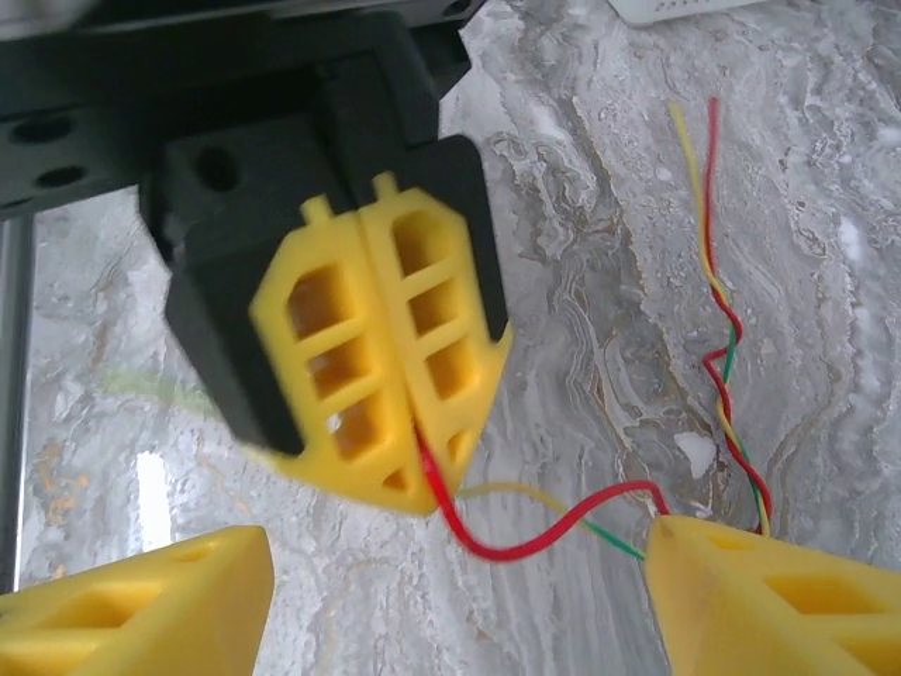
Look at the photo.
[INFO] the marble fingertip range: 8 inches.
